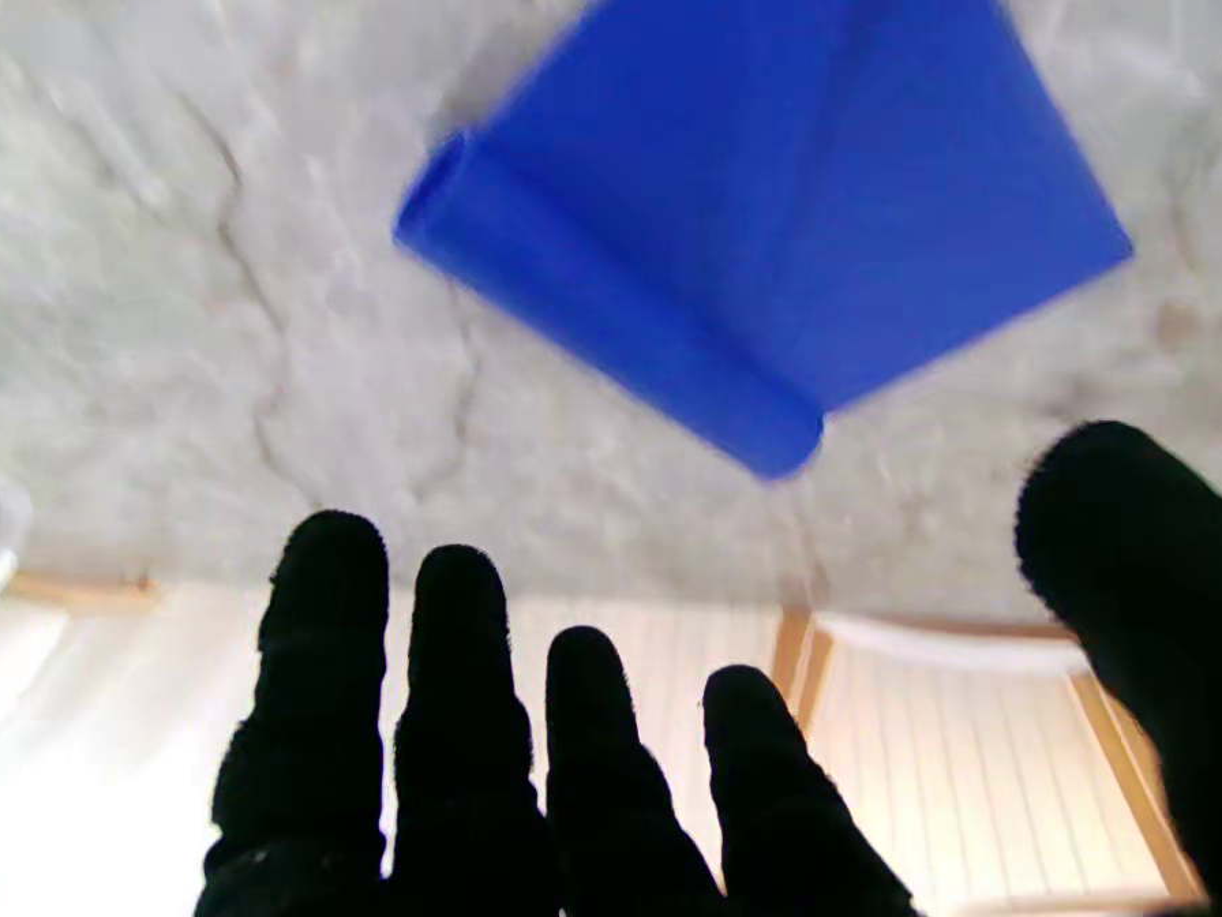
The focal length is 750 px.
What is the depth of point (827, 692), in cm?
33.3
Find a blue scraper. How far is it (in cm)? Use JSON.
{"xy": [767, 223], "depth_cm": 14.7}
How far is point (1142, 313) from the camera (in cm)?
16.9
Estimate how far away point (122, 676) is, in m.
0.342
